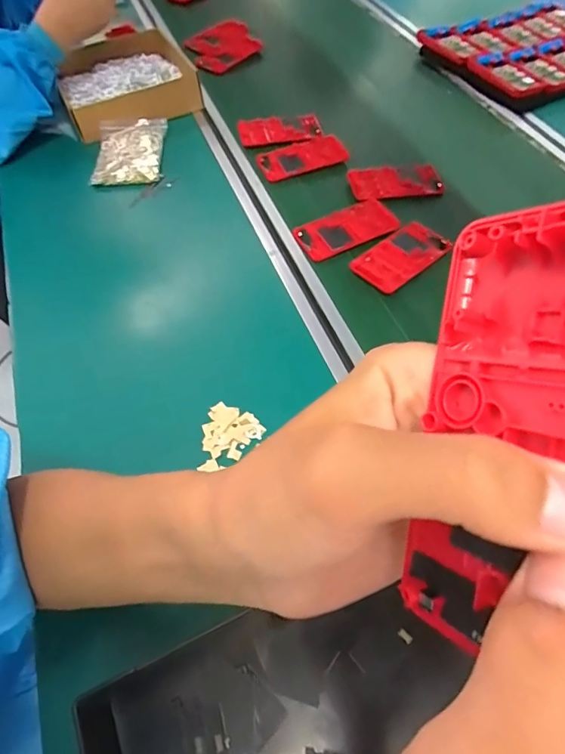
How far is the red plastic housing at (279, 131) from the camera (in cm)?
69.2
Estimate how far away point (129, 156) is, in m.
0.651
